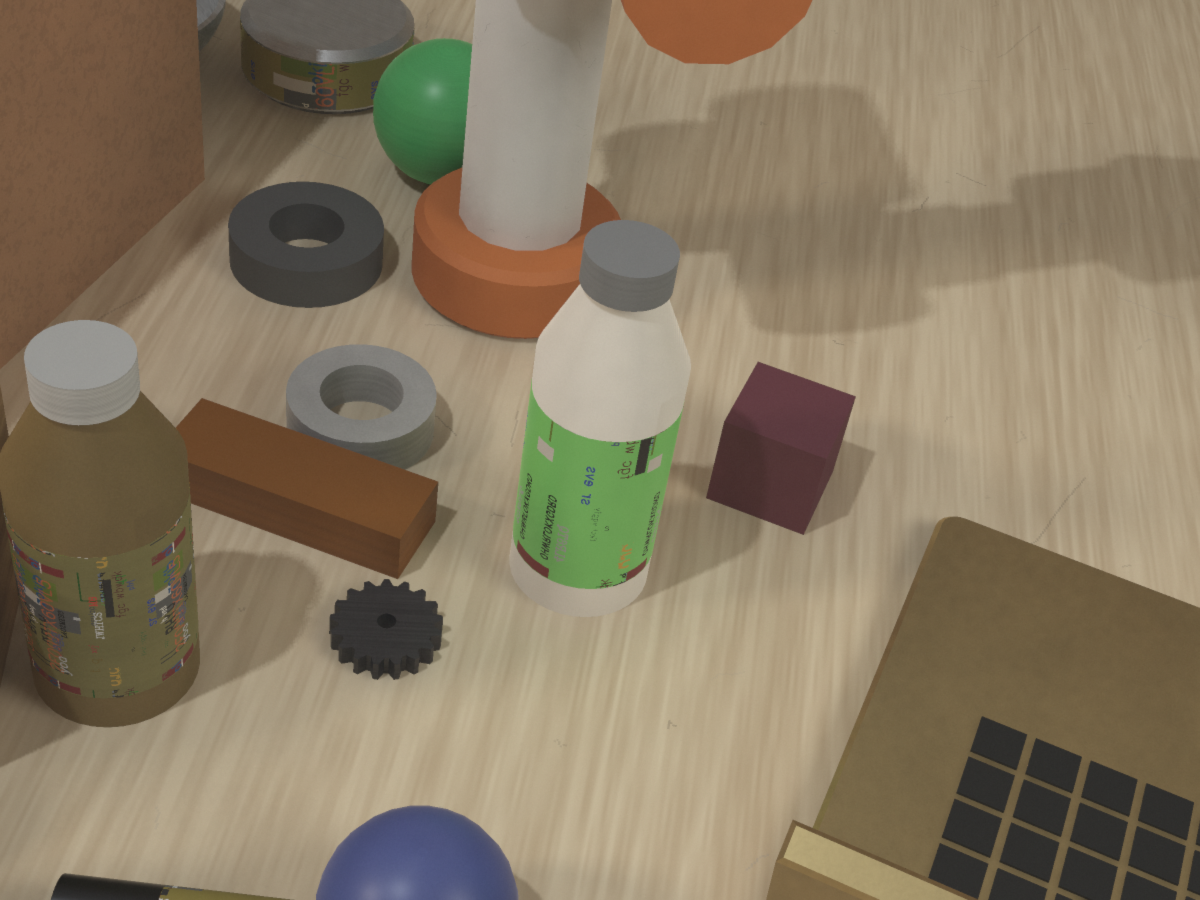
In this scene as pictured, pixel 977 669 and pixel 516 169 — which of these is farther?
pixel 516 169

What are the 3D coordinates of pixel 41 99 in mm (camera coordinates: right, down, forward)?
(-207, -130, 605)

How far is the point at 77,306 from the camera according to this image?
67.2 centimetres

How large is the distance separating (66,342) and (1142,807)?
36.7 cm

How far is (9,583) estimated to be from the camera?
0.538 m

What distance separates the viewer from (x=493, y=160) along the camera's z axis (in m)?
0.654

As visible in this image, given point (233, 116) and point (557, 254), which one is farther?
point (233, 116)

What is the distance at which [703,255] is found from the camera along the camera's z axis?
754mm

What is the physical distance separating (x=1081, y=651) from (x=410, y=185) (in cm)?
37.3

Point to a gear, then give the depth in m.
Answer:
(385, 629), 0.557 m

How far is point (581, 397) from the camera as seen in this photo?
0.516 meters

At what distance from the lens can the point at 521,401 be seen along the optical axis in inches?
26.12

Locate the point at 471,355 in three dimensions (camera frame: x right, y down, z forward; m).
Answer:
(-0.054, -0.039, 0.681)

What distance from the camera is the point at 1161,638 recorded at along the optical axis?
0.594 meters

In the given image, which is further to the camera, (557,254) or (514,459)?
(557,254)

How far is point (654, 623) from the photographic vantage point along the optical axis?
58.5 cm

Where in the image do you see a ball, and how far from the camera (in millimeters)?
[425, 108], 720 millimeters

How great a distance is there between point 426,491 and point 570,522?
65 mm

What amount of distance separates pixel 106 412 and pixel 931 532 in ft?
1.072
